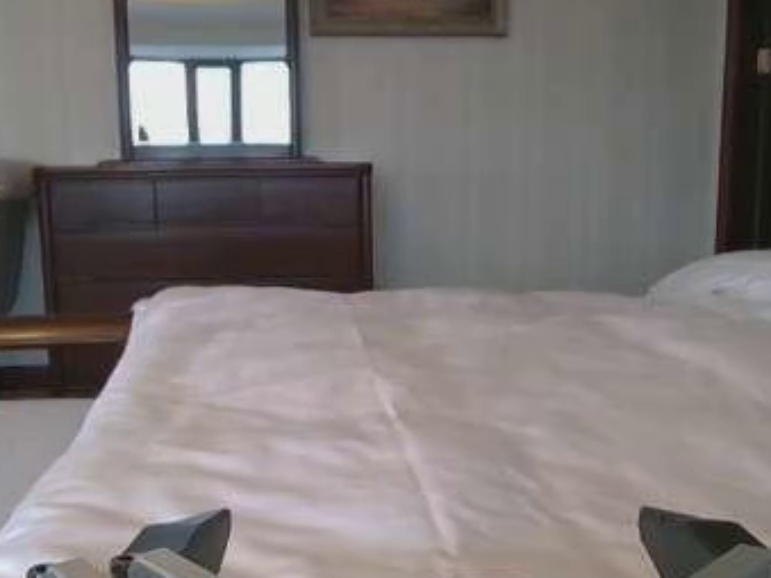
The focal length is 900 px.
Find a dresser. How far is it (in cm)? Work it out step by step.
Pixel: (128, 230)
Endpoints: (41, 241), (369, 230)
Size in pixels = sqrt((369 - 41)**2 + (241 - 230)**2) = 328 px
Physical size ~ 112.2 cm
Depth = focal length * physical size / size in pixels = 900 * 112.2 / 328 = 307.9 cm
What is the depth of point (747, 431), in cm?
79.4
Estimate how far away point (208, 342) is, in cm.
121.4
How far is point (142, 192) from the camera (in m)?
3.067
